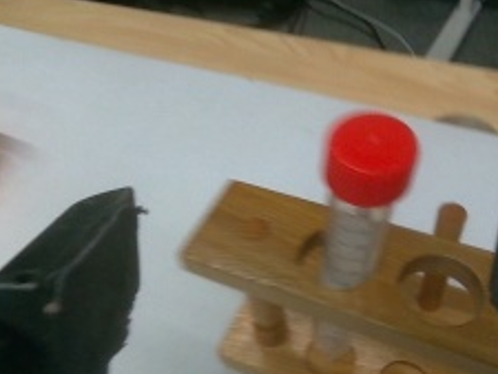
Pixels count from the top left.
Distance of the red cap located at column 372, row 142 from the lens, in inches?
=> About 4.2 inches.
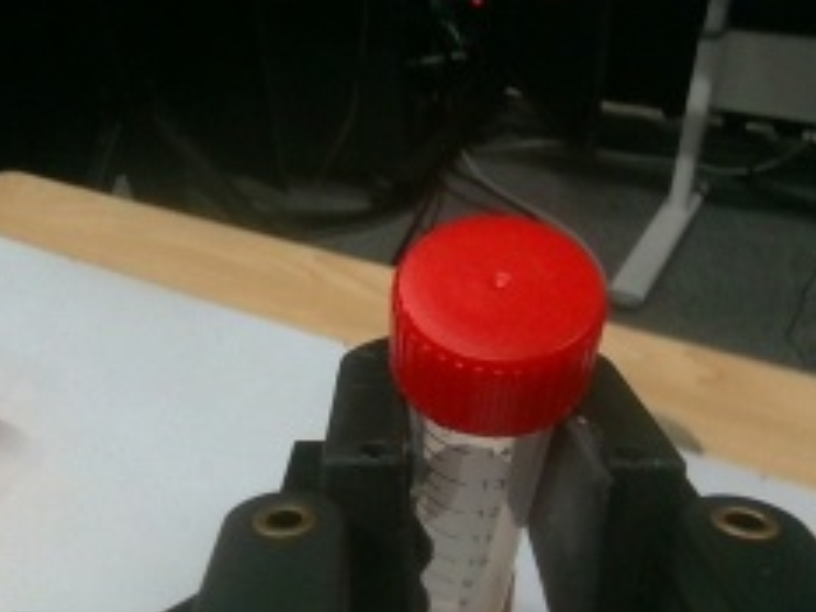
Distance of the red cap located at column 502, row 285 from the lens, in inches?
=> About 3.0 inches.
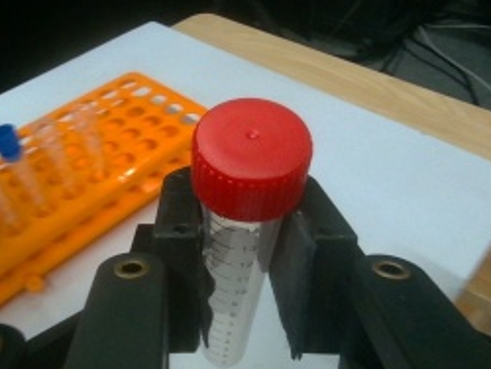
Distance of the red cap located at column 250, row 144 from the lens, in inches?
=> About 3.0 inches.
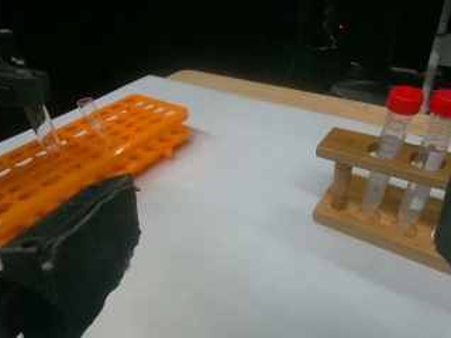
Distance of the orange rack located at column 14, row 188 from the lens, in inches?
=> About 11.9 inches.
